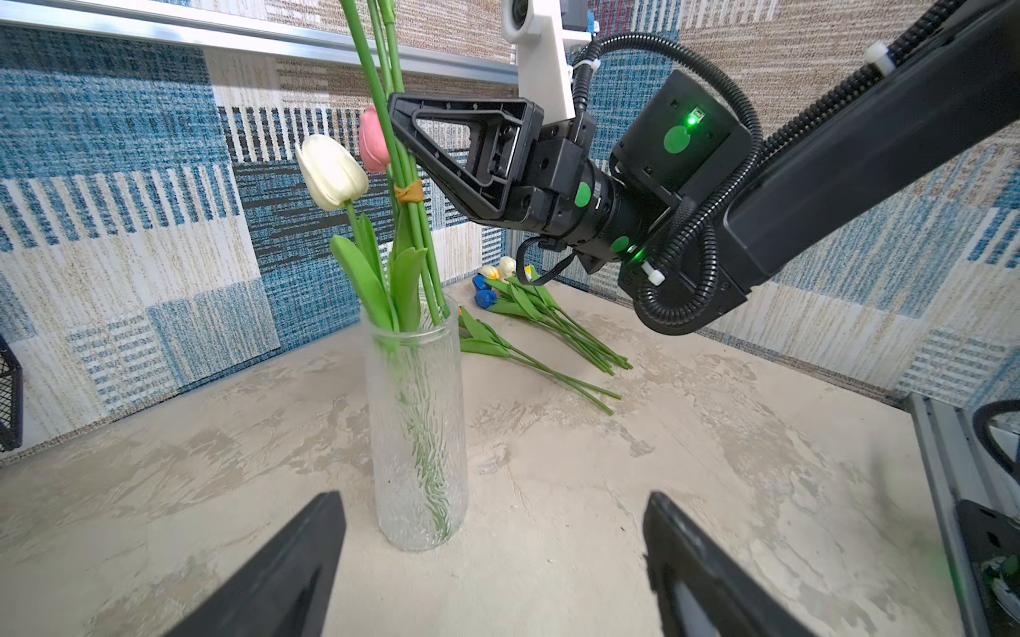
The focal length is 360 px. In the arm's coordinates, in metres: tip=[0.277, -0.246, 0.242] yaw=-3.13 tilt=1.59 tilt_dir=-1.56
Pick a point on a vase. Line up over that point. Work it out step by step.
Vase: pixel (416, 441)
Where the gripper would land: below the image
Gap right in the image ~ -0.049 m
Gap up in the image ~ 0.132 m
Image right, in the arm's axes = (cos(yaw), sin(yaw)) = (cos(-3.13), sin(-3.13)) = (-1.000, -0.012)
Image up, in the arm's axes = (-sin(yaw), cos(yaw)) = (0.012, -1.000)
Move = gap right * image right + gap up * image up = -0.049 * (-1.000, -0.012) + 0.132 * (0.012, -1.000) = (0.051, -0.131) m
Target = tip + move = (0.277, -0.246) + (0.051, -0.131) = (0.328, -0.377) m
Distance to move = sqrt(0.051**2 + (-0.131)**2) = 0.141 m
Lined up to begin with (within 0.02 m)? 0.141 >= 0.02, so no
